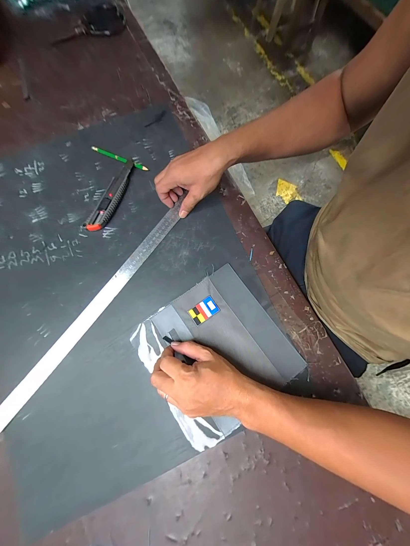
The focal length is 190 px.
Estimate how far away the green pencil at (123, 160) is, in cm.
41.7
